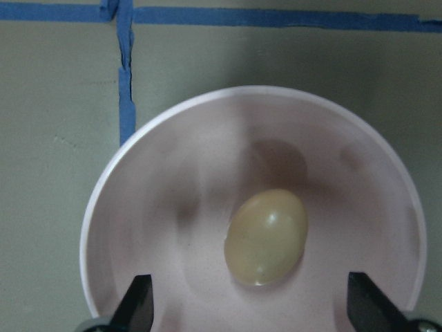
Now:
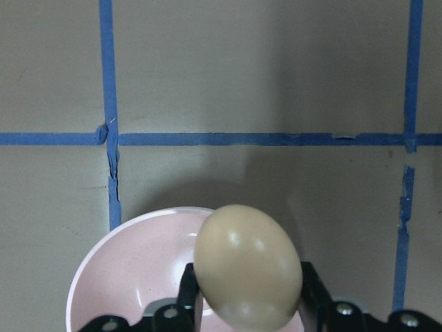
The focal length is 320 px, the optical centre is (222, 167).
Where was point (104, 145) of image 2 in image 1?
[113, 23]
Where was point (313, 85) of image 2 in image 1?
out of view
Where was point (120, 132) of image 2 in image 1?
[135, 4]
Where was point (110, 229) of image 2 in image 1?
[121, 140]
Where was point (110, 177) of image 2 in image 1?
[122, 68]
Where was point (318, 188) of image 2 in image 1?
[395, 90]
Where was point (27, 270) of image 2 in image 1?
[8, 195]
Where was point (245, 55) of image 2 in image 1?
out of view
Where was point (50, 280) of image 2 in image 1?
[38, 209]
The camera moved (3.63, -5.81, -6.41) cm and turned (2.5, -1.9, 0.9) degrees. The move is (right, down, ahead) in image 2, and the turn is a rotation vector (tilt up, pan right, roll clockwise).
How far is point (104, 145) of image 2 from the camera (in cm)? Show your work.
In image 1: (113, 23)
Lens distortion: small
Without the rotation = (113, 23) rotated by (-2.5, 1.9, -0.9) degrees = (125, 42)
Shift in y = 42 − 145 = -103 px
Pixels from centre = 42 − 167 = -125 px
Depth = (focal length × move down − pixels from centre × move ahead) ÷ shift = (320 × (-5.81) − (-125) × (-6.41)) ÷ (-103) = (-1859.2 − 801.25) ÷ (-103) = -2660.45 ÷ (-103) = 25.8 cm
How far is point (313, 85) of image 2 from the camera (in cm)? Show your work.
In image 1: out of view, so can't triangulate
Depth ≈ 25.2 cm
